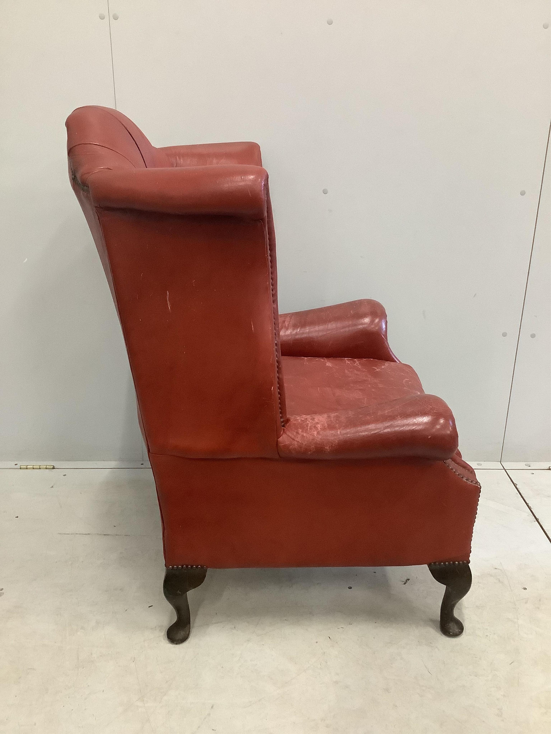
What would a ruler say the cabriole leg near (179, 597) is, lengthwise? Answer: 0.16m.
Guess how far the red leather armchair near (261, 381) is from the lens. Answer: 1.25m.
